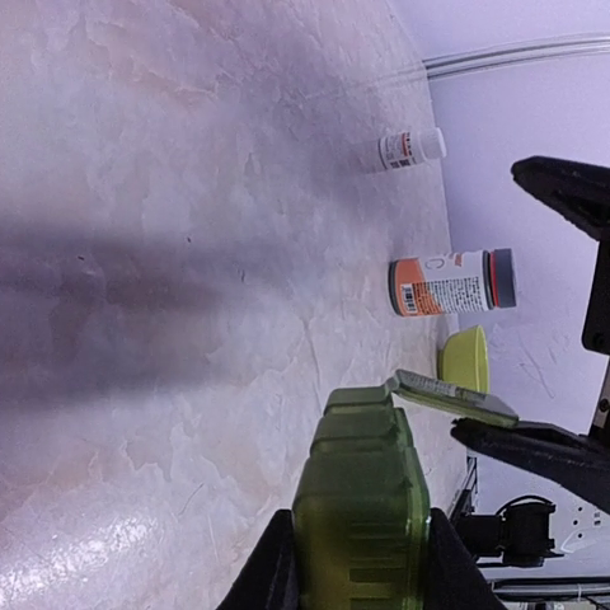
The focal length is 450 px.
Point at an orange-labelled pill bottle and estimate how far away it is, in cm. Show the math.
Location: (453, 282)
Opposite edges: (389, 290), (515, 277)
Size in the image = √((515 − 389)² + (290 − 277)²) = 127 px
Actual size ≈ 10.8 cm
Distance from the camera = focal length × actual size ÷ size in the image = 450 × 10.8 ÷ 127 = 38.3 cm
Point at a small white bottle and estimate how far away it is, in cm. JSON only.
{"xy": [412, 149], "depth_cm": 40.0}
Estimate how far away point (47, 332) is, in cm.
10.9
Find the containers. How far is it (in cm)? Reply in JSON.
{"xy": [361, 502], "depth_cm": 7.2}
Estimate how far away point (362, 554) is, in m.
0.071
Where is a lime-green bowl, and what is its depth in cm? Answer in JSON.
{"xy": [465, 359], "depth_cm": 51.2}
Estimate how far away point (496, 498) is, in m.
0.766
